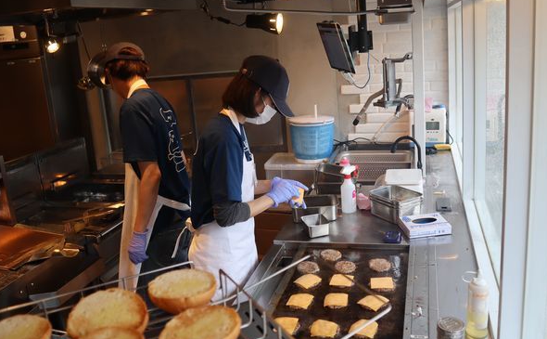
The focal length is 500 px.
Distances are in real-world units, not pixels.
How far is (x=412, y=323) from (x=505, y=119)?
674 millimetres

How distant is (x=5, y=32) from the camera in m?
3.93

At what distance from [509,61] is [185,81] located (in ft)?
11.3

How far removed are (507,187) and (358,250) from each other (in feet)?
3.17

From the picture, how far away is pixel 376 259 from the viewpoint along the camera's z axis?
2.00m

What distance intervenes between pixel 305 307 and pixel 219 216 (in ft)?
1.50

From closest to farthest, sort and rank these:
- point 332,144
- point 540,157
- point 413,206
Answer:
point 540,157 < point 413,206 < point 332,144

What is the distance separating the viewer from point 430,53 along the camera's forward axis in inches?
156

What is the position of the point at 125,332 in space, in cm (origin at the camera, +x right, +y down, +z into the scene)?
(-25, 28, 85)

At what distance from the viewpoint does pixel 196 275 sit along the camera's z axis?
3.48ft

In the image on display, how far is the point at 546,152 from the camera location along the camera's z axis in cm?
124

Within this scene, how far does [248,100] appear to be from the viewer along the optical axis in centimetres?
191

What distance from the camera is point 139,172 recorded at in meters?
2.48

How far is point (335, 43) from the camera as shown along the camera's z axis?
2589 millimetres

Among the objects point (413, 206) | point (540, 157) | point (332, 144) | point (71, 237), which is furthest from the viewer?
point (332, 144)

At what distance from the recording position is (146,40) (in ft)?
14.3

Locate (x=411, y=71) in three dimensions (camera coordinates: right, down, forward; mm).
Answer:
(1084, -774, 3925)

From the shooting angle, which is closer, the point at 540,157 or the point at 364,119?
the point at 540,157

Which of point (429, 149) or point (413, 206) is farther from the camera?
point (429, 149)

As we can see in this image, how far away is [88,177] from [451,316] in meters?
3.62

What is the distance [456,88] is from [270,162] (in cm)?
172

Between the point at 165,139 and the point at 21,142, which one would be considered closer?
the point at 165,139

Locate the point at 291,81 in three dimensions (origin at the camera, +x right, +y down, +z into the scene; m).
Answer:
(0.15, -0.72, 4.07)
